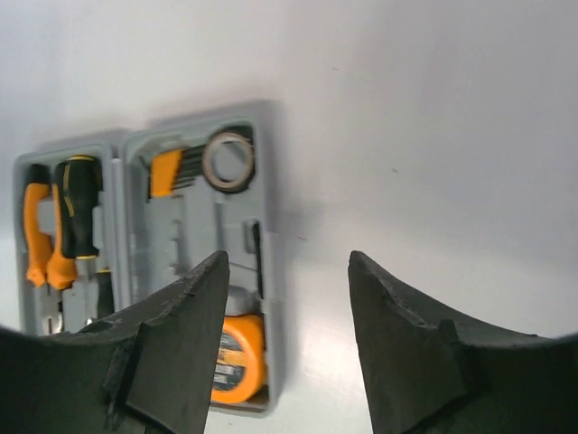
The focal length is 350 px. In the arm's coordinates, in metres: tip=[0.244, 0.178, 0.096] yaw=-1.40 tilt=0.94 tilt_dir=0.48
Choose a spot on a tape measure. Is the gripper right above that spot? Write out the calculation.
Tape measure: pixel (237, 357)
Spot straight below the gripper: (338, 240)
Error right in the image ≈ -0.060 m
Error up in the image ≈ -0.077 m
Image right, in the arm's axes = (cos(yaw), sin(yaw)) = (cos(-1.40), sin(-1.40)) = (0.170, -0.985)
Image up, in the arm's axes = (-sin(yaw), cos(yaw)) = (0.985, 0.170)
Move = error right · image right + error up · image up = -0.060 · (0.170, -0.985) + (-0.077) · (0.985, 0.170) = (-0.086, 0.046) m
New position = tip + move = (0.244, 0.178) + (-0.086, 0.046) = (0.158, 0.224) m
Distance to move = √((-0.086)² + 0.046²) = 0.098 m
Lined up (within 0.02 m)? 0.098 ≥ 0.02, so no
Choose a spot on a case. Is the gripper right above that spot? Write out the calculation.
Case: pixel (199, 226)
Spot straight below the gripper: (338, 240)
Error right in the image ≈ -0.097 m
Error up in the image ≈ 0.008 m
Image right, in the arm's axes = (cos(yaw), sin(yaw)) = (cos(-1.40), sin(-1.40)) = (0.170, -0.985)
Image up, in the arm's axes = (-sin(yaw), cos(yaw)) = (0.985, 0.170)
Move = error right · image right + error up · image up = -0.097 · (0.170, -0.985) + 0.008 · (0.985, 0.170) = (-0.009, 0.097) m
New position = tip + move = (0.244, 0.178) + (-0.009, 0.097) = (0.235, 0.275) m
Distance to move = √((-0.009)² + 0.097²) = 0.097 m
Lined up (within 0.02 m)? 0.097 ≥ 0.02, so no
